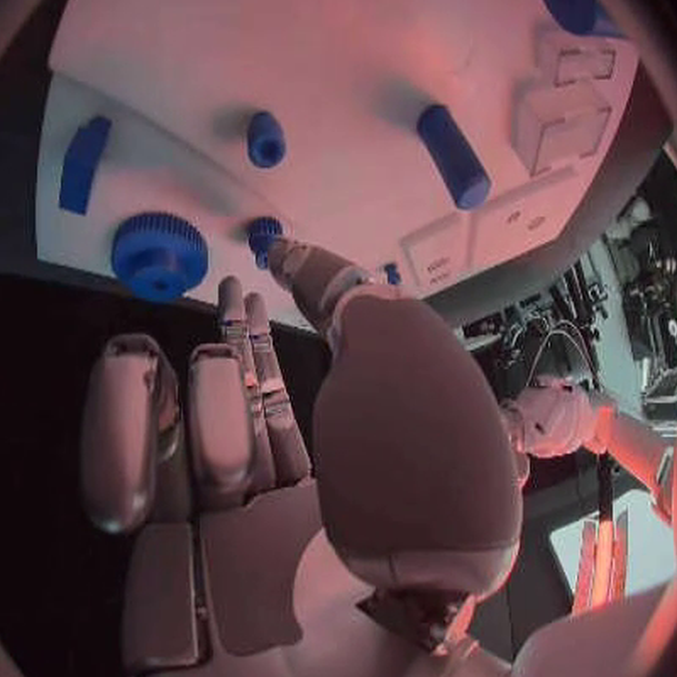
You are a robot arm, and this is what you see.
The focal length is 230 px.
**What distance separates the spot at 264,229 from the camera? Answer in millimetres. Format: JSON**
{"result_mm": 120}

**Estimate how far from the lens the spot at 249,126 is. Answer in millimetres. Format: JSON**
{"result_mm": 65}

**Pick the farther one: the spot at 225,141 or the spot at 391,242. Format: JSON**
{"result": "spot at 391,242"}

